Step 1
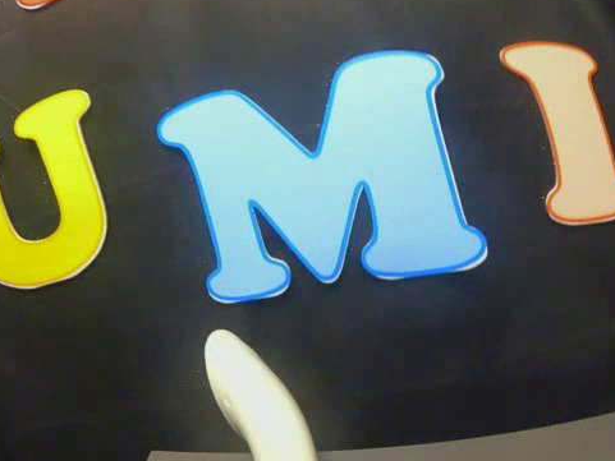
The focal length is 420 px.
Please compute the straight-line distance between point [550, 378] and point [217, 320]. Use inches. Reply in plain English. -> Estimated: 19in.
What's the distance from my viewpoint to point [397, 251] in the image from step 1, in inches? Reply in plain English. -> I'd say 19in.
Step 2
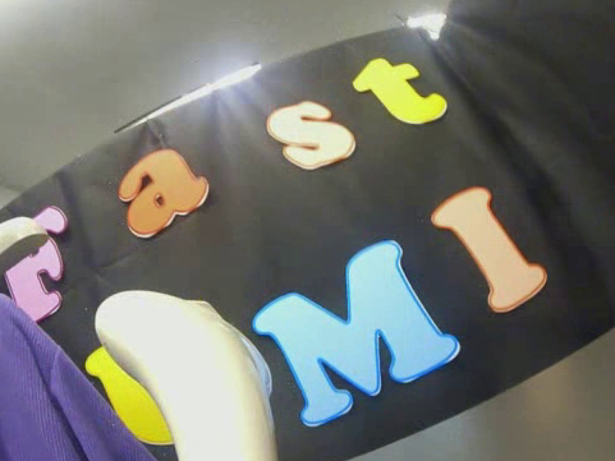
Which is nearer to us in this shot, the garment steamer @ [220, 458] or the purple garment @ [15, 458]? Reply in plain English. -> That's the garment steamer.
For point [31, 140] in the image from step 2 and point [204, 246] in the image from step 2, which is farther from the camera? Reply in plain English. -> Farther: point [31, 140] in the image from step 2
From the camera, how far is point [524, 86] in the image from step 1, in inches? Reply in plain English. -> About 17in.
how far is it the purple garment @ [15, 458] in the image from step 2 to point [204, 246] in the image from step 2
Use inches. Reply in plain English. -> It comes to 28in.
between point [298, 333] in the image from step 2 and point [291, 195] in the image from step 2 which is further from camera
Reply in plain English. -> Point [291, 195] in the image from step 2.
